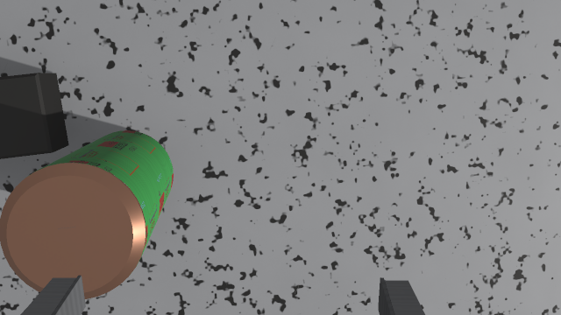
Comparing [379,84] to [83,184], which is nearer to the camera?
[83,184]

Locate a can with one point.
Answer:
(88, 213)

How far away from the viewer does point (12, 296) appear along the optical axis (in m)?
0.340

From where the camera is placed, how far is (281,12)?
1.091 feet

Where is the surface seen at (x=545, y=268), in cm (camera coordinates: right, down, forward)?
(17.8, 7.4, 37.5)

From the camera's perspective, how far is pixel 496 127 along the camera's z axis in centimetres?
35.7

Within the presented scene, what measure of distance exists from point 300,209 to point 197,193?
6.5cm

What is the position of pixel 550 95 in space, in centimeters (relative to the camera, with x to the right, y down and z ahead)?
(17.3, -4.0, 35.8)

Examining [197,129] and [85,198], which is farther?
[197,129]

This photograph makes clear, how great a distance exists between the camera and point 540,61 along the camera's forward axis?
354 millimetres

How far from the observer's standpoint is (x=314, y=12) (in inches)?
13.17

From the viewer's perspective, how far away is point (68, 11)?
32.0cm

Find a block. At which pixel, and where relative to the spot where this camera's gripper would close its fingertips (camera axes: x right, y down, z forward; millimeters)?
(31, 115), offset (-118, -54, 158)

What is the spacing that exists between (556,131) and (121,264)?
28.9 cm

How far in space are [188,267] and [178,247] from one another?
0.048 feet

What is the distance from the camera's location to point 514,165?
362mm

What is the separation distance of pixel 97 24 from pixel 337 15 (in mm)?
141

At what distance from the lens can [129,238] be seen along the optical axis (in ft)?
0.680

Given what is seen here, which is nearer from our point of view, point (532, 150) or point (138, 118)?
point (138, 118)
